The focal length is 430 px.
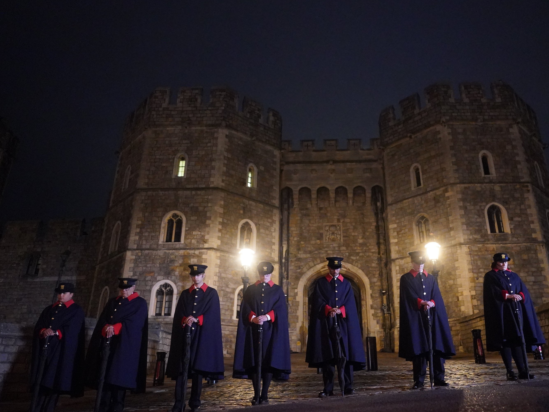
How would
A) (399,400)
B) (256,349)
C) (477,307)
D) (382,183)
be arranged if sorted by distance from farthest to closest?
1. (382,183)
2. (477,307)
3. (256,349)
4. (399,400)

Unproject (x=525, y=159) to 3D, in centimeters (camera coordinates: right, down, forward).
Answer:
(987, -182, 1639)

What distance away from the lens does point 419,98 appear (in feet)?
61.1

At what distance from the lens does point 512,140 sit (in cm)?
1670

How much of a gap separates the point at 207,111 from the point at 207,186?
373 centimetres

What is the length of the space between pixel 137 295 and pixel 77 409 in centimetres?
200

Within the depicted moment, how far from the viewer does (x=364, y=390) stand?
17.0ft

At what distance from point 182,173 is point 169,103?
3.61 metres

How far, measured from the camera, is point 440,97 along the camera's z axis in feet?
58.3

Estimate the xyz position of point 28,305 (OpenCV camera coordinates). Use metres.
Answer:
(-11.01, 4.48, 19.57)

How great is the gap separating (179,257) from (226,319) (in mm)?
2779

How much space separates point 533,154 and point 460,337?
884cm

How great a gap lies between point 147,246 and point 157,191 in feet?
7.38

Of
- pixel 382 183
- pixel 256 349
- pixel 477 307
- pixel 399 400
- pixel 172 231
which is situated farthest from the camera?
pixel 382 183

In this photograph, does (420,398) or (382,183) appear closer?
(420,398)

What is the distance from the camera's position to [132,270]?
15.5 m

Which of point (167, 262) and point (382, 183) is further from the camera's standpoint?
point (382, 183)

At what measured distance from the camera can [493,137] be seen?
16841mm

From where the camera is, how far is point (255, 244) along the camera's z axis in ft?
55.1

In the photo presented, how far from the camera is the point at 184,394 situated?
437 cm

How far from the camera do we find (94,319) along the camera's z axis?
9089 millimetres

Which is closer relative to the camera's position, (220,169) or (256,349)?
(256,349)

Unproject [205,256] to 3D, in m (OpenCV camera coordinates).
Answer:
(-2.48, 1.82, 15.40)
